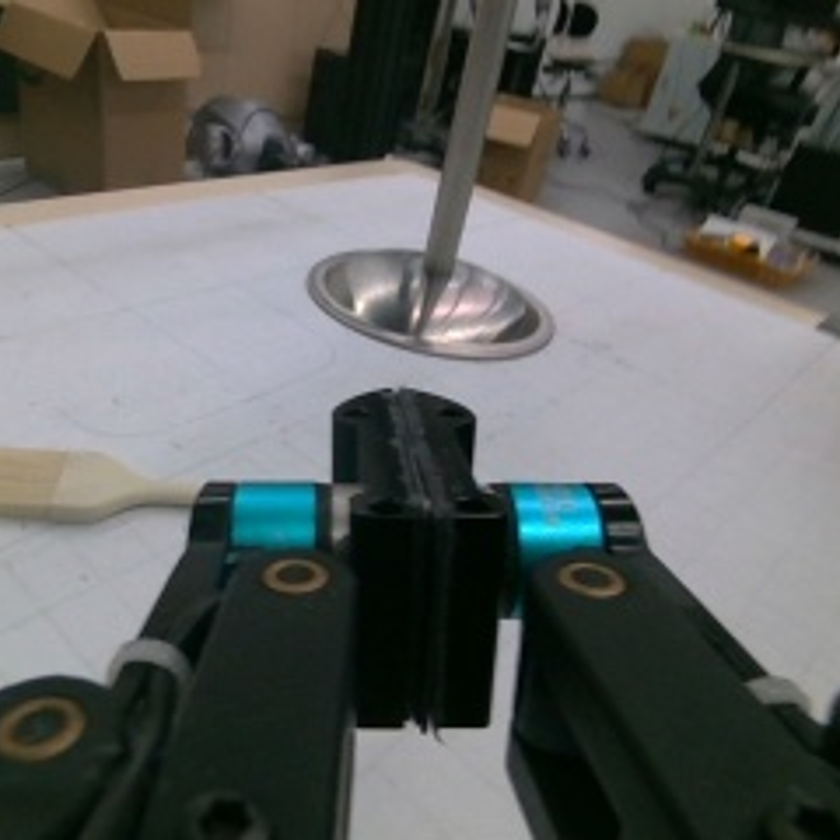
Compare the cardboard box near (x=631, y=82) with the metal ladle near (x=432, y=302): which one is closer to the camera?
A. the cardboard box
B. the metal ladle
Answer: B
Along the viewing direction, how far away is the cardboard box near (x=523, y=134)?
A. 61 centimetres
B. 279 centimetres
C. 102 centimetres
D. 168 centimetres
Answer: B
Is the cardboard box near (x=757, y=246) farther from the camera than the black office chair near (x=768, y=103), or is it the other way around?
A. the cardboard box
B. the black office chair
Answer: B
